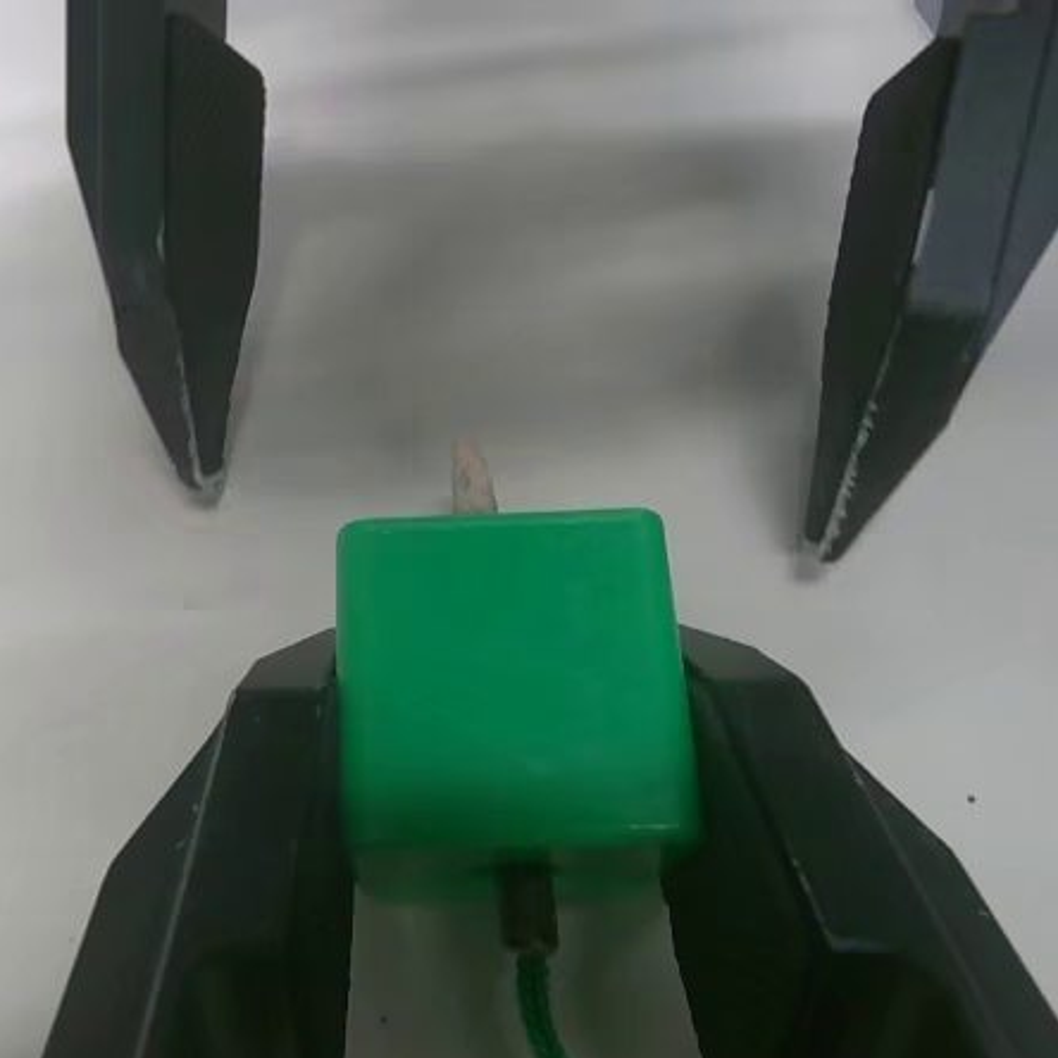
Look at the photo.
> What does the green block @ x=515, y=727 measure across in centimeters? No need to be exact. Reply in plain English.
In reality, the green block @ x=515, y=727 is 3 cm wide.
